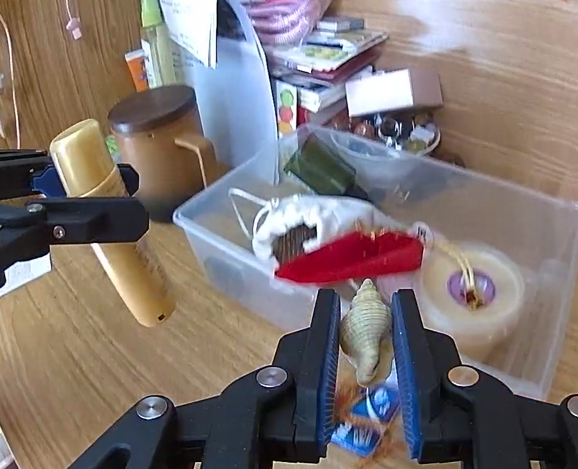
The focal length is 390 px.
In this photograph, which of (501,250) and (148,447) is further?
(501,250)

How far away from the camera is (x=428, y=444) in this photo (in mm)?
65

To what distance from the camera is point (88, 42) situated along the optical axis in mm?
388

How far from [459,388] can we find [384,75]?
310 mm

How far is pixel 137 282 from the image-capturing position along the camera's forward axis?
17.3 cm

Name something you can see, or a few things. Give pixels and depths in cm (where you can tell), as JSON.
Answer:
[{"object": "bin", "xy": [531, 293]}, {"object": "bottle", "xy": [138, 284], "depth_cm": 17.4}]

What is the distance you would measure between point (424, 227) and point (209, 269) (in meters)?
0.159

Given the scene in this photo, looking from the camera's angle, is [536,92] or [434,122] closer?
[536,92]

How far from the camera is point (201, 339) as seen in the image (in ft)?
0.916

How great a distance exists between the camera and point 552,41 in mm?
252

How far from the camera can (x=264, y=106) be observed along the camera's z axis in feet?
1.201

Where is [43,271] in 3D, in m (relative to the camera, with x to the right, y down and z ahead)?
(-0.260, 0.042, 0.348)

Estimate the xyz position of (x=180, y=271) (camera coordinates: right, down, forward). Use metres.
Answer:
(-0.096, 0.033, 0.333)

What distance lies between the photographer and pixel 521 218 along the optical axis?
25.7cm

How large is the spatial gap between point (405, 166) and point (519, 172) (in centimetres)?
14.8

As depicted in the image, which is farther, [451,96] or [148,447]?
[451,96]

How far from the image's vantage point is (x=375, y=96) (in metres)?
0.337

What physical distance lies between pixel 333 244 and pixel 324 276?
1.45 inches
